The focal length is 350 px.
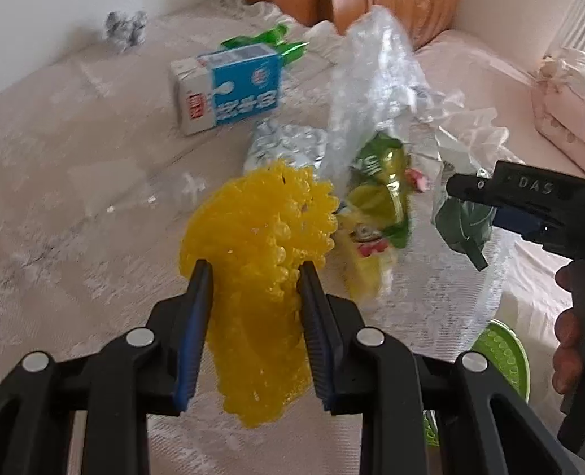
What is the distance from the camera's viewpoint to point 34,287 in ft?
0.700

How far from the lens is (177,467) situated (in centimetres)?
17.8

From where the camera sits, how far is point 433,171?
316 mm

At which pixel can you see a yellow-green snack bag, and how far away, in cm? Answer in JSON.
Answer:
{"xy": [378, 197], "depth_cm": 29.3}

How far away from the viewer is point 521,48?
1.341 metres

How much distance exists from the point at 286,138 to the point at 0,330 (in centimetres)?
29.0

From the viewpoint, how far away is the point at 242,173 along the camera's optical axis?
308mm

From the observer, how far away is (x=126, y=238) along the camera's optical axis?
253 millimetres

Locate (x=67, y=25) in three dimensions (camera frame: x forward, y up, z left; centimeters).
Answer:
(34.4, 29.2, 31.3)

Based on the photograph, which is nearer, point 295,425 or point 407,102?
point 295,425

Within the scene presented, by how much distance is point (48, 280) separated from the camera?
0.220 meters

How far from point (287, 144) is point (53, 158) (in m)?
0.231

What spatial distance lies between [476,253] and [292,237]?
0.185 metres

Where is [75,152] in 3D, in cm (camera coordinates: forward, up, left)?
(28.6, 8.0, 21.3)

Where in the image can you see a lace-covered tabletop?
[5, 219]

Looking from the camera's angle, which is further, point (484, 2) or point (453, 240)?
point (484, 2)

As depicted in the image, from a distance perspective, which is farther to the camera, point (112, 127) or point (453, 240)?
point (112, 127)

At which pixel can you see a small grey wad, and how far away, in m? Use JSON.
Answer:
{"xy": [127, 30], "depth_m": 0.373}

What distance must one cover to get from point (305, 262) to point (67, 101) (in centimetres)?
37.2

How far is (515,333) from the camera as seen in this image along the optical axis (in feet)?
2.096

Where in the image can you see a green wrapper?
(274, 36)

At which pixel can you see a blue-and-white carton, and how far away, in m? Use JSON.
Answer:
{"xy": [228, 95], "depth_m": 0.305}
